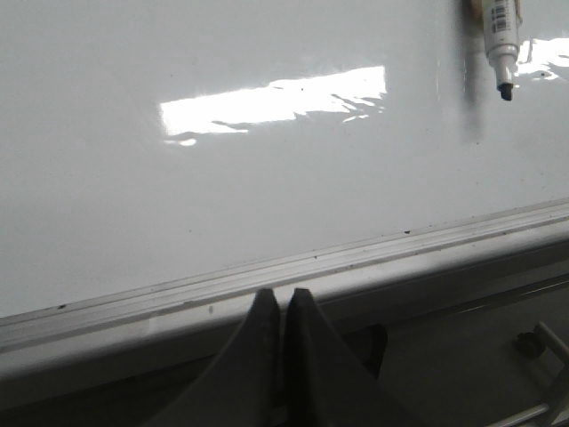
Where along the depth axis is the surface at <259, 318>, counting from the camera (inches)? No need to be exact.
4 inches
From the camera, how far is the surface at <30, 322>?
[a] 1 inch [b] 3 inches [c] 5 inches
[c] 5 inches
Estimate the distance from the camera to the surface at <356, 60>.
[a] 8 inches [b] 15 inches [c] 30 inches [d] 58 inches
[a] 8 inches
How much distance separates the camera from the surface at <489, 124>?
[a] 14 inches [b] 25 inches [c] 5 inches [d] 8 inches
[d] 8 inches
What's the distance between the surface at <259, 318> and the surface at <74, 172>?
[a] 21 inches [b] 12 inches [c] 4 inches [d] 7 inches
[c] 4 inches
Does the surface at <37, 383> lie beyond 11 inches of the camera?
[a] Yes [b] No
[b] No
How far away does the surface at <380, 61> sit from the point where this was shot?
[a] 37 inches [b] 17 inches [c] 8 inches [d] 4 inches
[c] 8 inches
